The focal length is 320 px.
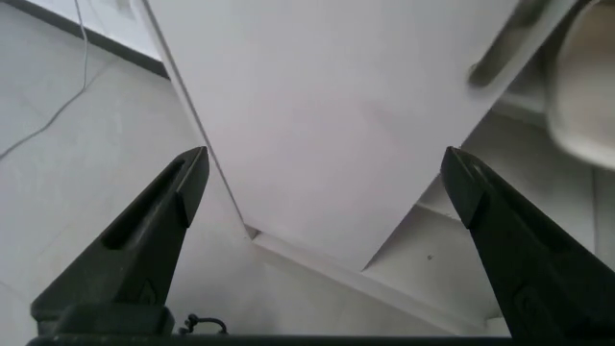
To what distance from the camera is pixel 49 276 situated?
676mm

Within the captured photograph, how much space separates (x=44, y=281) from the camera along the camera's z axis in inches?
26.46

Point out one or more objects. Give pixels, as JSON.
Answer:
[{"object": "pale slipper", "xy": [586, 86]}]

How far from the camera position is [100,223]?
724 mm

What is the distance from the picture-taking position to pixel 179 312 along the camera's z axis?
636 millimetres

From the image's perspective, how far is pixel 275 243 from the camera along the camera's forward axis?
67.7 centimetres
